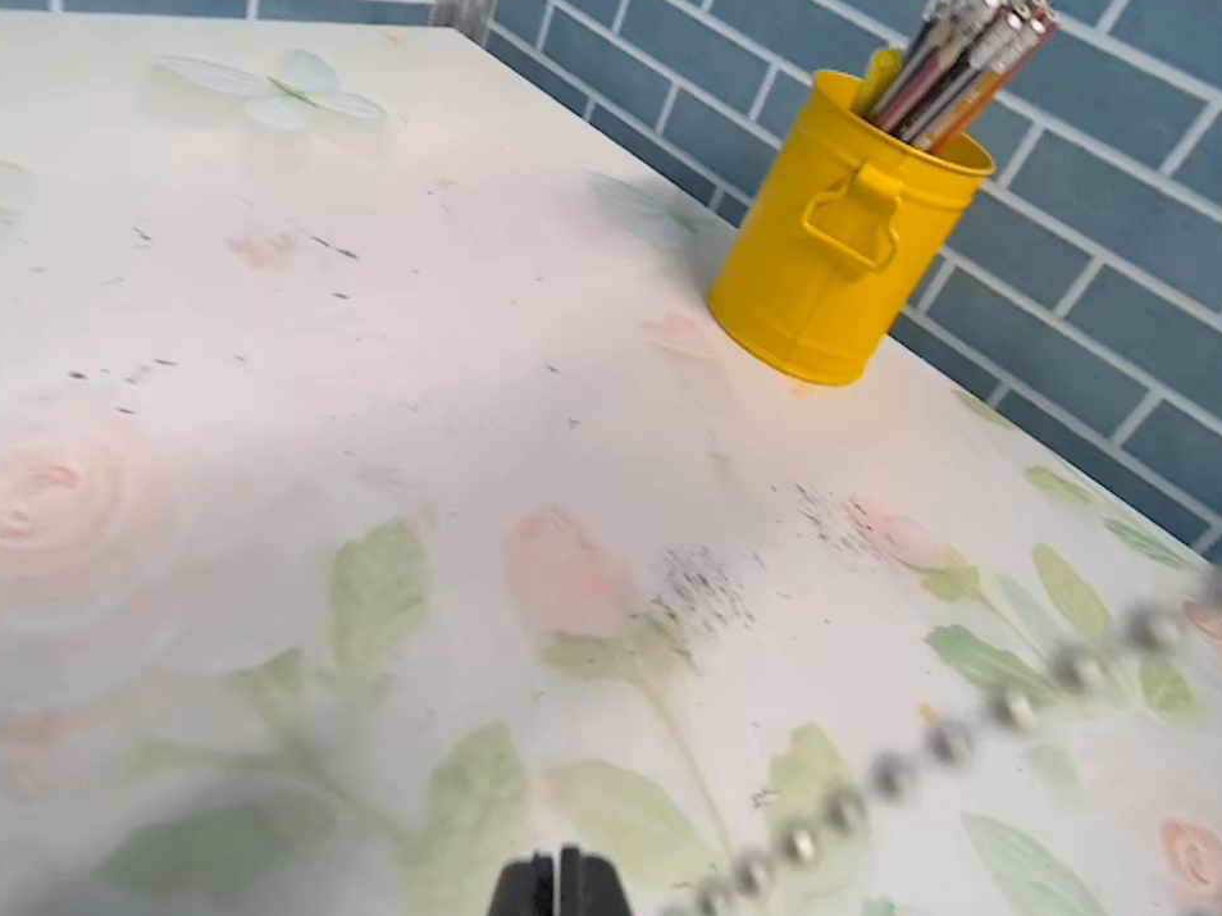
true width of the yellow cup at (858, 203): 0.082 meters
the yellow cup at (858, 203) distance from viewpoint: 0.374 meters
